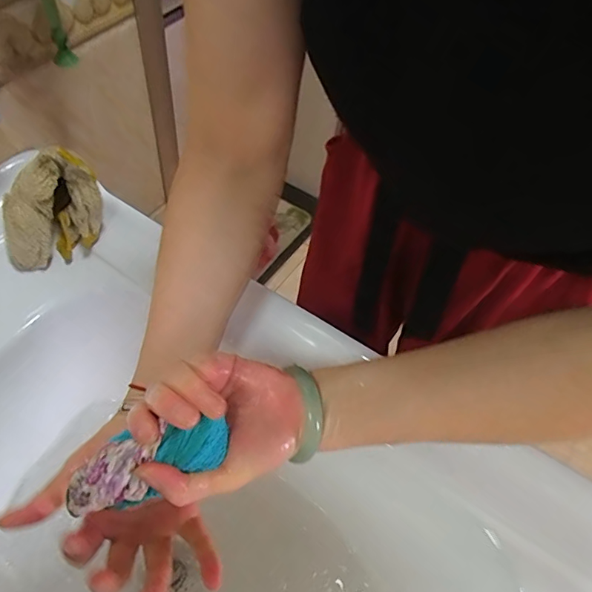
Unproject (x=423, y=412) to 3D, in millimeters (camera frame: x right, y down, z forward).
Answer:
(77, 72, 290)

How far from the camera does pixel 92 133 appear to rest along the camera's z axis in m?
0.60

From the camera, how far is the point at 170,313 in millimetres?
350

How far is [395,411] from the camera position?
11.59 inches

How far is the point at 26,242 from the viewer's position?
0.45 m

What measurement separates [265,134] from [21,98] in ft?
1.12

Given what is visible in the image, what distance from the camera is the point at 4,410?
0.41 meters

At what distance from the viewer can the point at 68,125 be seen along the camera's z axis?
22.22 inches

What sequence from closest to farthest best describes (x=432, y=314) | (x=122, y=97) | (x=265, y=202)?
1. (x=265, y=202)
2. (x=432, y=314)
3. (x=122, y=97)

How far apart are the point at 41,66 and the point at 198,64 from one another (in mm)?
330

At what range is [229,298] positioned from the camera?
1.161 feet

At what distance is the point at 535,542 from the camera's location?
37.3cm

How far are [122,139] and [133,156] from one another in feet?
0.11

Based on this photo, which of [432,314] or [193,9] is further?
[432,314]

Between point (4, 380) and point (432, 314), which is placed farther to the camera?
point (432, 314)

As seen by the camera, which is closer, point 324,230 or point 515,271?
point 515,271

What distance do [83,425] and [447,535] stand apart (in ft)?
1.18

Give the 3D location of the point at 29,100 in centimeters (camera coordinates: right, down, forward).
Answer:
(-29.4, -21.3, 50.6)

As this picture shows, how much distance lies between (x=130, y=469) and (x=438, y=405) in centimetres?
19.0

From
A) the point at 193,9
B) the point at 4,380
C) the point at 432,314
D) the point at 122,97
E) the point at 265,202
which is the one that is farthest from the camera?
the point at 122,97

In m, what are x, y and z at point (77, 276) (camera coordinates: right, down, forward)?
(-0.229, -0.020, 0.473)

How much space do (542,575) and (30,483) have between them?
0.45m

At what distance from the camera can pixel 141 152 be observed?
684mm
